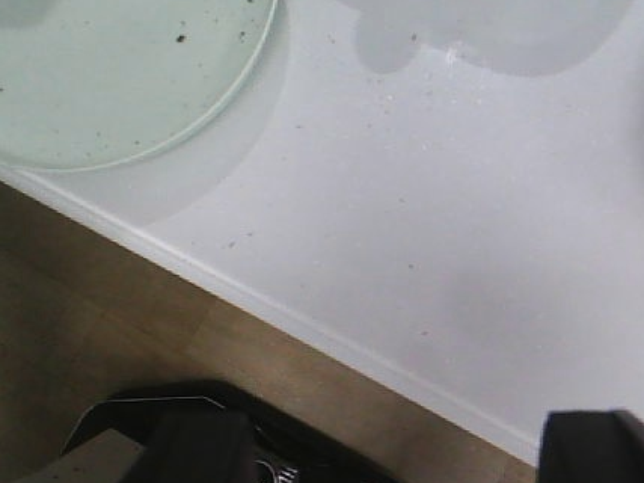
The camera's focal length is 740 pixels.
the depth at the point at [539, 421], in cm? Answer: approximately 29.4 centimetres
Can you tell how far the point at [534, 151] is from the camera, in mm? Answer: approximately 321 millimetres
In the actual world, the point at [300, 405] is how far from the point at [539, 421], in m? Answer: approximately 0.813 metres
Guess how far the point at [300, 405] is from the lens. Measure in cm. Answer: approximately 108.1 centimetres
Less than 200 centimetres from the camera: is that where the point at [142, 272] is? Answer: yes
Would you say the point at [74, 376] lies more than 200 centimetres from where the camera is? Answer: no
